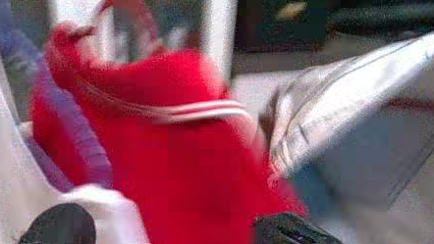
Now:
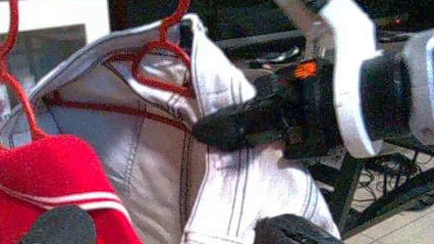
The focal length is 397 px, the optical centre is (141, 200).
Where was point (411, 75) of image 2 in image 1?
out of view
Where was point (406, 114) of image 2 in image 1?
out of view
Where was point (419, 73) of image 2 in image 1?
out of view
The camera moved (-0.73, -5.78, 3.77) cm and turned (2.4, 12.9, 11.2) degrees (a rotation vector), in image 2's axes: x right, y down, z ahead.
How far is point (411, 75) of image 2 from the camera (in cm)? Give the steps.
Same point in image 1: out of view, so can't triangulate
Depth by eye: about 19.7 cm
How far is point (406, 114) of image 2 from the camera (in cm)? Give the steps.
Same point in image 1: out of view, so can't triangulate
Depth by eye: about 20.2 cm
